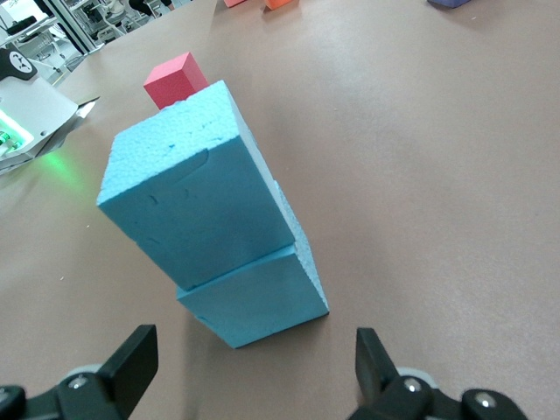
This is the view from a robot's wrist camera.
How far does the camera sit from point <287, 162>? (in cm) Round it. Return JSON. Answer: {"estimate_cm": 31}
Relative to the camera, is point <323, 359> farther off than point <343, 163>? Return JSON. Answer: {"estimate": false}
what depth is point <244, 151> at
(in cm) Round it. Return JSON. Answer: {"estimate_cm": 12}
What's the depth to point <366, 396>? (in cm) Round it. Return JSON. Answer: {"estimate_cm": 13}
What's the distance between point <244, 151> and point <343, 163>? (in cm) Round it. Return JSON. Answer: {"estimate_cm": 17}
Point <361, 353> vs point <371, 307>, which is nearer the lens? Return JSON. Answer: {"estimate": "point <361, 353>"}
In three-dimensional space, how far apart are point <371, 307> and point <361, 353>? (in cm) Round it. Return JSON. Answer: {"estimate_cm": 5}
